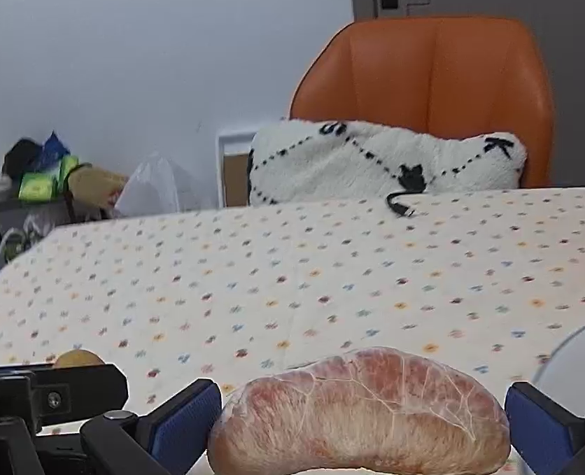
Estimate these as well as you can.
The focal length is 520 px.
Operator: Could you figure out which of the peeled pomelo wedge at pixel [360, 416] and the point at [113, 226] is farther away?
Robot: The point at [113, 226] is deeper.
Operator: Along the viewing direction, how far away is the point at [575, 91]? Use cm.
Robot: 146.8 centimeters from the camera.
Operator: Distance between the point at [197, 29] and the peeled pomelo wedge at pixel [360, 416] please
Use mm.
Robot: They're about 1672 millimeters apart.
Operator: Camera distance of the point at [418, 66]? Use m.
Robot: It's roughly 0.872 meters from the lens.
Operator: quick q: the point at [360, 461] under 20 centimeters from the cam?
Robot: yes
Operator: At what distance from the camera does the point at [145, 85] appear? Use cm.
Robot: The camera is 169.0 centimeters from the point at [145, 85].
